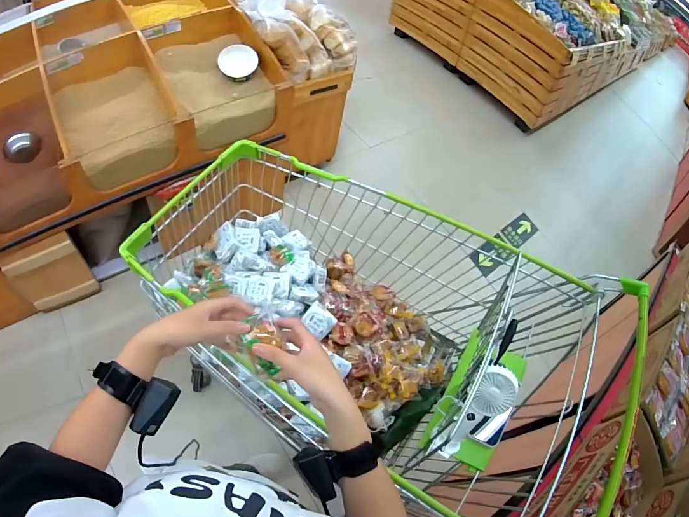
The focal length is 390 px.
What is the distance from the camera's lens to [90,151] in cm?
95.2

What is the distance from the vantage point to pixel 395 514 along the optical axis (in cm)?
38.4

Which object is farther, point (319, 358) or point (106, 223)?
point (106, 223)

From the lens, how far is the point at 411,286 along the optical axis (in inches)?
38.40

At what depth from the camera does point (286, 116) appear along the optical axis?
1.310m

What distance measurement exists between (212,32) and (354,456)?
147.5cm

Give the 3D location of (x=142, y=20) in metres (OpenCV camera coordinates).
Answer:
(-0.738, -0.950, 1.177)

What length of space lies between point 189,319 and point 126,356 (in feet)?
0.277

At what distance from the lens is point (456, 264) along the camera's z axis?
2.809ft

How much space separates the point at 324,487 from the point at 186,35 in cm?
145.8

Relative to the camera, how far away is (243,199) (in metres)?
1.777

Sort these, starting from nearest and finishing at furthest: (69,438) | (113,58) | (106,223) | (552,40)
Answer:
(69,438), (113,58), (106,223), (552,40)

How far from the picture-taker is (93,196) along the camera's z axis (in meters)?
1.027

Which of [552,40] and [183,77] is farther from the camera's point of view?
[552,40]

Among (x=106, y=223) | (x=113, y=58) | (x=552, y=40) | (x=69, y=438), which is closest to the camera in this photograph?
(x=69, y=438)

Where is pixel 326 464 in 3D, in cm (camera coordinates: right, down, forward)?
(-0.6, 23.3, 40.2)

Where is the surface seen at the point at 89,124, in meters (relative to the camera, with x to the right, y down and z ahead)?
(-0.796, -0.432, 0.997)

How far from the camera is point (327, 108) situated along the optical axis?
1.561m

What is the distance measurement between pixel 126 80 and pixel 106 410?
3.896 feet

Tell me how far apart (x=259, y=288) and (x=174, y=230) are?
0.568 metres

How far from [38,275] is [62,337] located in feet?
0.986

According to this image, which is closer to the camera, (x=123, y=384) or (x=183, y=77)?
(x=123, y=384)

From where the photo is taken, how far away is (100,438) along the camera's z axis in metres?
0.328
